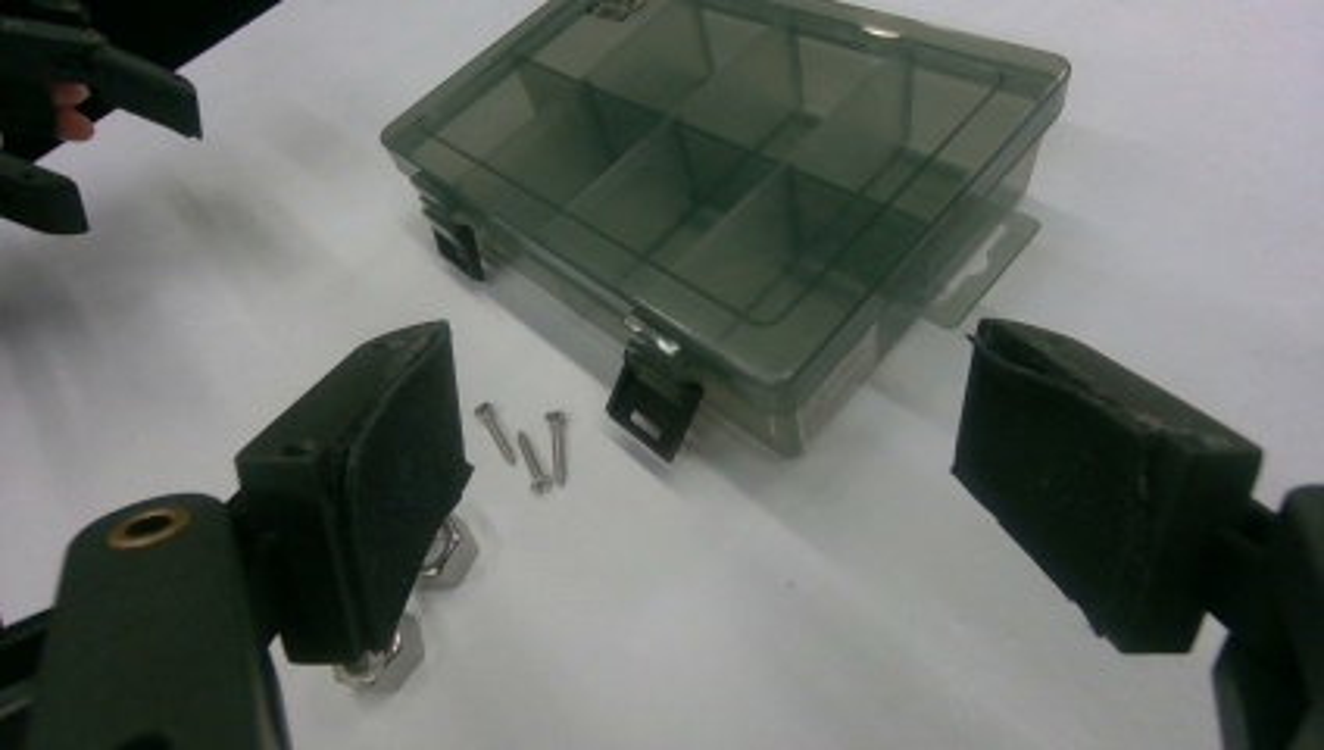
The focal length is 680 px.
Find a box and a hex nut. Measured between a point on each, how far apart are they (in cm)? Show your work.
Box: pixel (738, 164), depth ≈ 22.0 cm
Hex nut: pixel (454, 554), depth ≈ 19.3 cm
Difference in the image plane ≈ 14.6 cm
Depth difference = 22.0 - 19.3 = 2.7 cm
Total distance = √(difference in the image plane² + depth difference²) = √(14.6² + 2.7²) = 14.8 cm
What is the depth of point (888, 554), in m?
0.171
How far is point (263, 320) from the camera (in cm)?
29.1
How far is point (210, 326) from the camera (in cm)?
29.9
